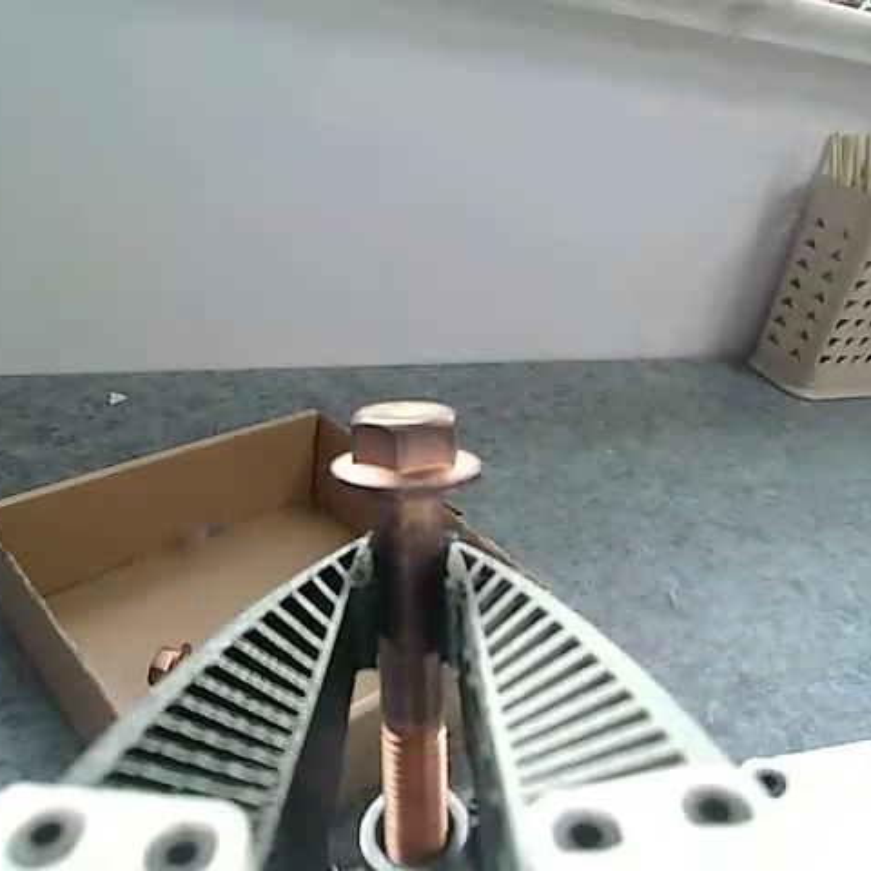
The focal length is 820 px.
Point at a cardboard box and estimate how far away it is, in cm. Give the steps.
Pixel: (140, 554)
Endpoints: (16, 637), (341, 426)
Apparent size = √((341 − 16)² + (637 − 426)²) = 387 px
Actual size ≈ 16.3 cm
Depth = focal length × actual size / apparent size = 820 × 16.3 / 387 = 34.5 cm
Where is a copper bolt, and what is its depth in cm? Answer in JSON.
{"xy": [407, 458], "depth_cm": 11.2}
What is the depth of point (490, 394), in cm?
55.1
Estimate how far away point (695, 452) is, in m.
0.53
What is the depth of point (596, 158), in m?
0.53
